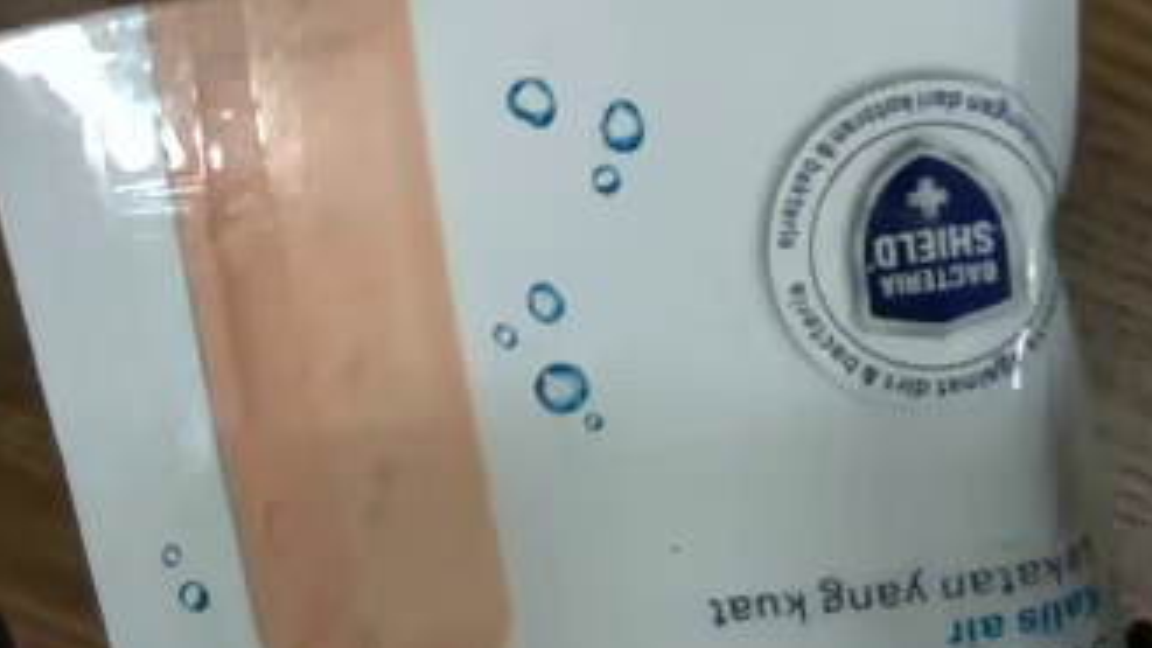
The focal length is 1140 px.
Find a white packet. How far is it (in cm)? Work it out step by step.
Position in the image: (526, 232)
Edge pixels: (67, 459), (1076, 374)
Size in the image = √((1076 − 67)² + (459 − 374)²) = 1013 px
Actual size ≈ 7.2 cm
Depth = focal length × actual size / size in the image = 1140 × 7.2 / 1013 = 8.1 cm
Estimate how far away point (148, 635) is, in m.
0.083
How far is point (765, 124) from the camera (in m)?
0.078
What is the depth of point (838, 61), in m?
0.078
